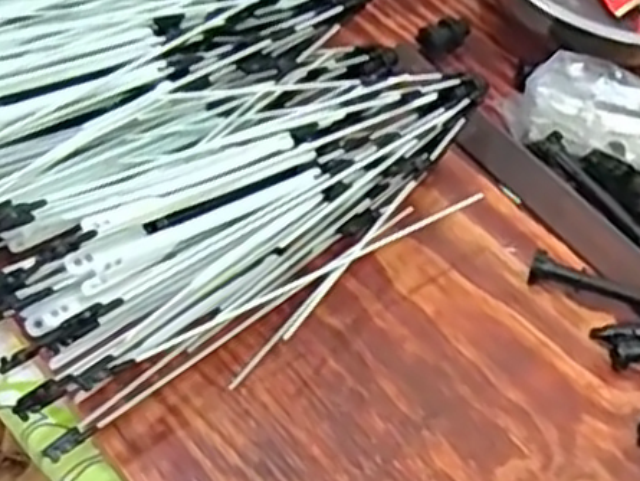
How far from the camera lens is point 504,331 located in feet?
1.829

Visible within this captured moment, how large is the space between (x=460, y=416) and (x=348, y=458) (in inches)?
2.78

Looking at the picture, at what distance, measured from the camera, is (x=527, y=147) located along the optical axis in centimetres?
65.0

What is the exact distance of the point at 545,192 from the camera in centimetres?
62.7

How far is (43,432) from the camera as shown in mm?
499

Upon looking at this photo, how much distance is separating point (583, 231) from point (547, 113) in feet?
0.291

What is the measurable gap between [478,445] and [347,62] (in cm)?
26.7

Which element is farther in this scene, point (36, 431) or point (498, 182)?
point (498, 182)

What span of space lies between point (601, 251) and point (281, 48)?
240 millimetres

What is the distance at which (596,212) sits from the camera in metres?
0.617

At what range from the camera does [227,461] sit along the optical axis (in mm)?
482

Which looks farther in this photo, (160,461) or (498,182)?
(498,182)

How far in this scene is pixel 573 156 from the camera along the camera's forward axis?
2.080ft

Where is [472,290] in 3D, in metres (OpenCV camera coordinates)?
(0.092, 0.031, 0.575)

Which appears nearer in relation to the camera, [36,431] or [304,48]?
[36,431]

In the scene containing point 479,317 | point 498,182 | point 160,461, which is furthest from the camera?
point 498,182

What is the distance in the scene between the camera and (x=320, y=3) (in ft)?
1.962

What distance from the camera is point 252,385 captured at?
0.512 metres

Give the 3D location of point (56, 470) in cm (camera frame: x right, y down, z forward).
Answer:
(-14.1, 12.3, 48.4)

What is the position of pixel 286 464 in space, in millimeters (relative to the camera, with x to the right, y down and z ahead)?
(-18, 118, 485)

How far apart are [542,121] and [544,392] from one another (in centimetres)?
20.3

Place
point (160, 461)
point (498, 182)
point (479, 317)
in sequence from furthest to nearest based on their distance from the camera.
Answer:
point (498, 182) > point (479, 317) > point (160, 461)

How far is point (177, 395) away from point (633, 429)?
254 millimetres
